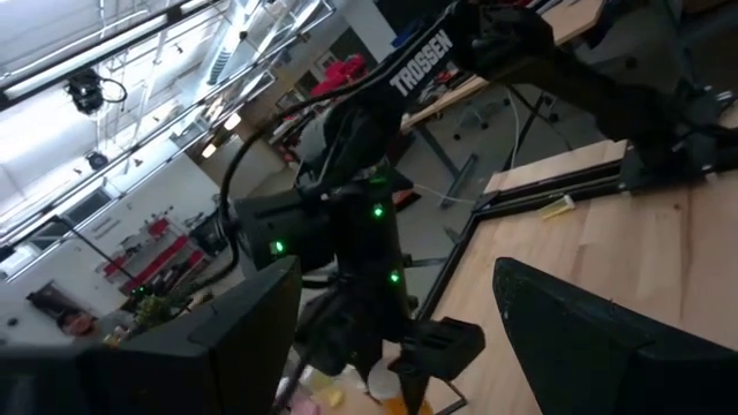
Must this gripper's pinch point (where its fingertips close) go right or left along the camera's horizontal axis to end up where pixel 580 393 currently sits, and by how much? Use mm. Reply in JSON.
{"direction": "right", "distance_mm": 30}

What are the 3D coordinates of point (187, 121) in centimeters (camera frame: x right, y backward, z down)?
(-250.1, -504.4, -121.3)

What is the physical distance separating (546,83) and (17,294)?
548.8 centimetres

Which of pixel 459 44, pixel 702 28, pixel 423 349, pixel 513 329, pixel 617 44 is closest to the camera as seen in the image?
pixel 513 329

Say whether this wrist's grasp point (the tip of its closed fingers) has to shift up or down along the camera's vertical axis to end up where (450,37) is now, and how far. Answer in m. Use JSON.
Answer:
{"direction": "up", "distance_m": 0.185}

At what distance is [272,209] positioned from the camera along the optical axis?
0.856ft

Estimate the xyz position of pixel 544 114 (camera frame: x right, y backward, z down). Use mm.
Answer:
(1382, -2954, -766)

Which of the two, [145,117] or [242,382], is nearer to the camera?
[242,382]

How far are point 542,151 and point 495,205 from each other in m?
1.96

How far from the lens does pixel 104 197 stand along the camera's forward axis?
15.095 ft

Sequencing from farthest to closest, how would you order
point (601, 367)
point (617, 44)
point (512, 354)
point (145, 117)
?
1. point (145, 117)
2. point (617, 44)
3. point (512, 354)
4. point (601, 367)

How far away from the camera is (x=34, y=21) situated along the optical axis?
2.86 meters

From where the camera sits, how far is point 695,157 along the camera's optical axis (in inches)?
21.27

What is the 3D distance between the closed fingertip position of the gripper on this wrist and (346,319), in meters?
0.18

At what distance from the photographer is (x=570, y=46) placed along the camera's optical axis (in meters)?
2.02

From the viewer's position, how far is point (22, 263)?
162.25 inches

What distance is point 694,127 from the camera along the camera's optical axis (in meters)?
0.55

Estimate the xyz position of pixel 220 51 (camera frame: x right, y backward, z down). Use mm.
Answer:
(-2046, -5038, -2170)

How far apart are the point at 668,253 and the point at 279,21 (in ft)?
18.26

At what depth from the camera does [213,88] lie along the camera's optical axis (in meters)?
5.09

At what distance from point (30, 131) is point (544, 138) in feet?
15.75

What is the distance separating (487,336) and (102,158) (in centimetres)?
546.7

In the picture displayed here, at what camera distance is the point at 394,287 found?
30.0cm

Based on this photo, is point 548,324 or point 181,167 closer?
point 548,324

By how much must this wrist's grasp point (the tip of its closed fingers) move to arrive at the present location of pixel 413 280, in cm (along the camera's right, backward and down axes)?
(26.7, -235.3, 44.2)

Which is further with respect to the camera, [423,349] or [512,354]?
[512,354]

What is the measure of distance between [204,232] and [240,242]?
5222 mm
